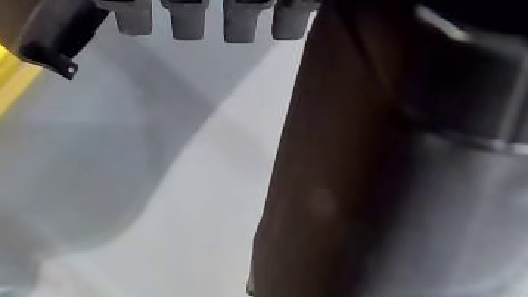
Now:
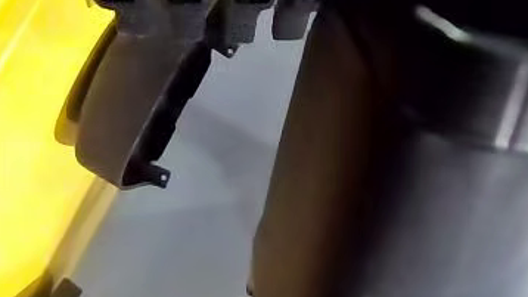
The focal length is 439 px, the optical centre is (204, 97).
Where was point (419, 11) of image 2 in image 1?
on the gripper
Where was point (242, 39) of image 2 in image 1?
on the gripper
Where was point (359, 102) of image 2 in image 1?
on the gripper
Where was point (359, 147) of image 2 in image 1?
on the gripper
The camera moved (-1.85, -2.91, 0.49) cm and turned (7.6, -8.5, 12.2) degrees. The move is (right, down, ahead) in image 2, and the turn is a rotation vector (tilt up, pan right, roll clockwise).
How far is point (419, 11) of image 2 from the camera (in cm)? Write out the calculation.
Match in image 1: it moves with the camera, so can't triangulate
Estimated depth: about 4.6 cm
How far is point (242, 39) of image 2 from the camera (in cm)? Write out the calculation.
Match in image 1: it moves with the camera, so can't triangulate
Estimated depth: about 13.6 cm
